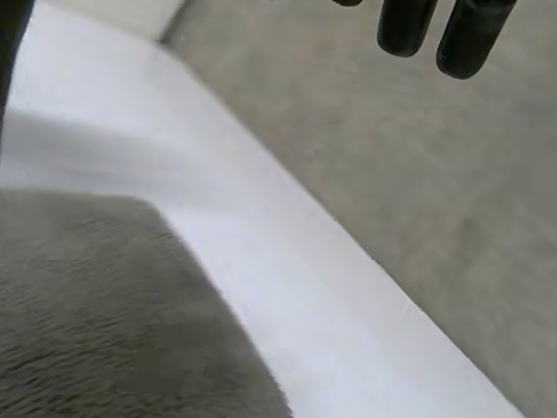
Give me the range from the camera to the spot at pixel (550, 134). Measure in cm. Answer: 60.5 centimetres
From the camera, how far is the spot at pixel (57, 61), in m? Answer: 0.614 metres
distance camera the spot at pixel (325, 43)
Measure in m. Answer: 0.762 metres
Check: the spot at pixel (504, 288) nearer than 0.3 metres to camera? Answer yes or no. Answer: no
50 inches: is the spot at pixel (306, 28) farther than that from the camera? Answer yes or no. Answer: no
